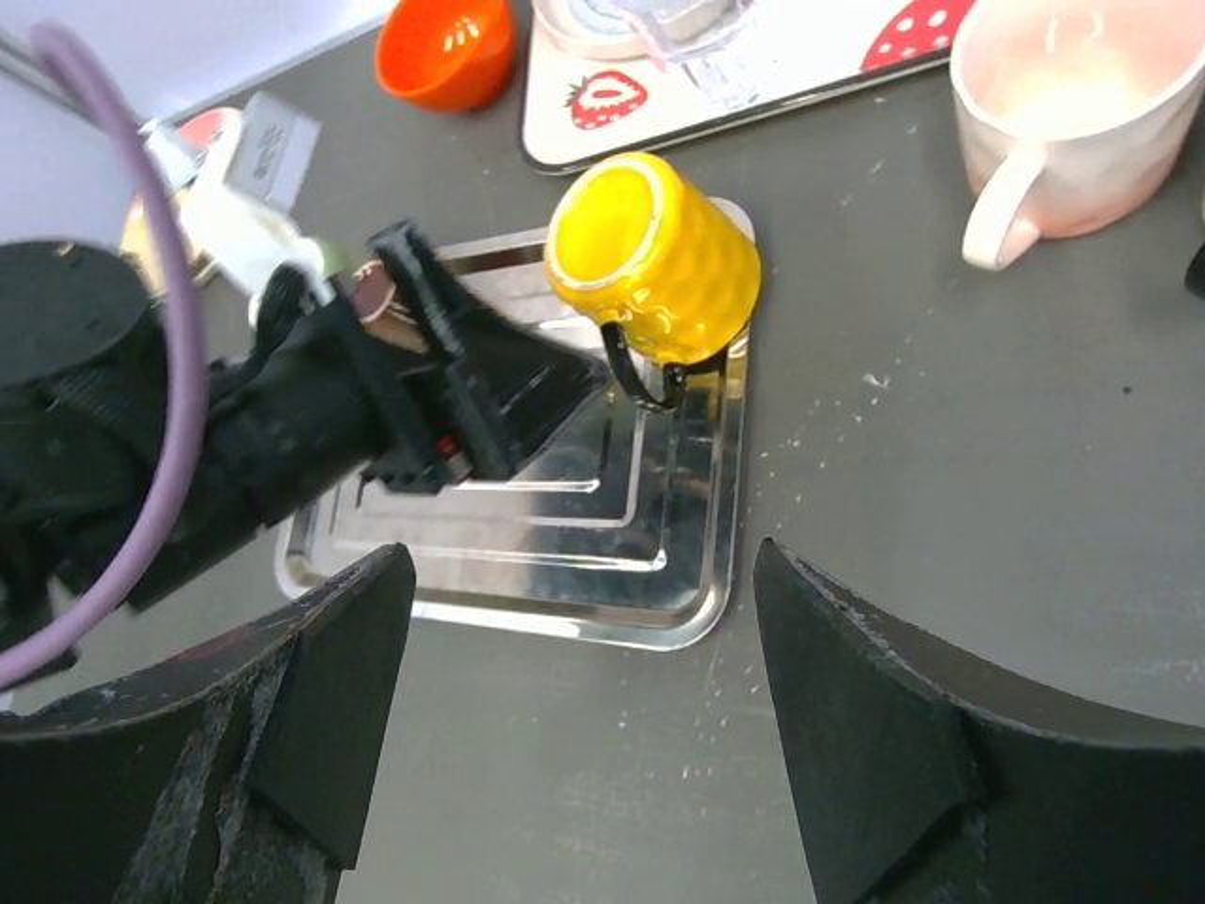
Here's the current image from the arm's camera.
Operator: If this photo were printed as a transparency, would the handle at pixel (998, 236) appear on the right or left when viewed face-down?
Robot: left
Operator: If you cropped inward from the right edge of this photo, which would be cut off first, the yellow mug or the handle?
Robot: the handle
